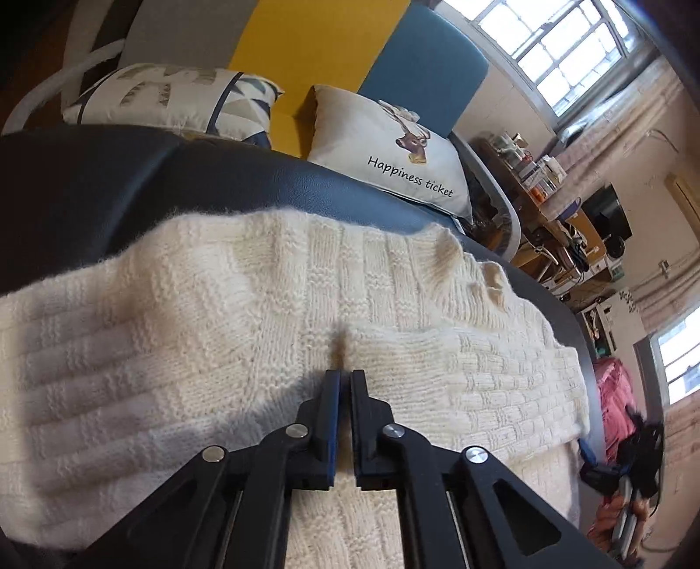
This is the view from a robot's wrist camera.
range to the surface at (128, 272) (meters): 0.09
the cream knitted sweater at (271, 315) range from camera (meters): 0.12
relative depth the surface at (462, 287) wrt the surface at (333, 405) (meters): 0.12
the dark table at (131, 184) distance from lens (meters): 0.13
the surface at (455, 141) observed depth (meters): 0.75
